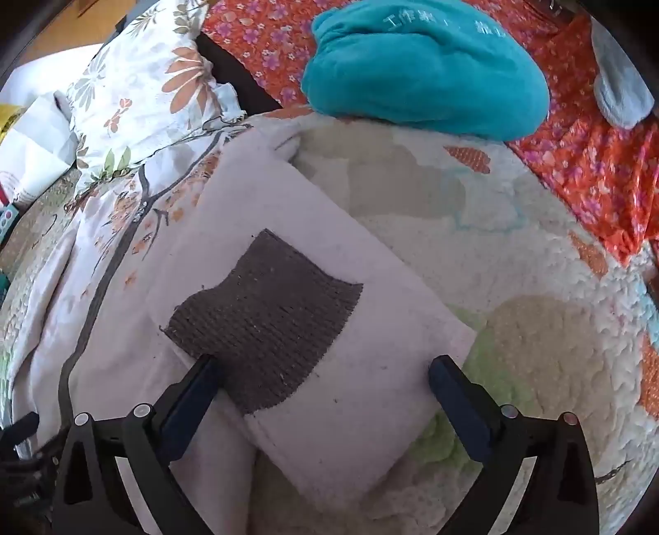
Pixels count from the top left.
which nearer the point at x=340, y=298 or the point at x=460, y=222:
The point at x=340, y=298
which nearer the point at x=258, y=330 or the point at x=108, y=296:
The point at x=258, y=330
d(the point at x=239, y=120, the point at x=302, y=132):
167 mm
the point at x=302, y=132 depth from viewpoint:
282 mm
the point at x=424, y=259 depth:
155 mm
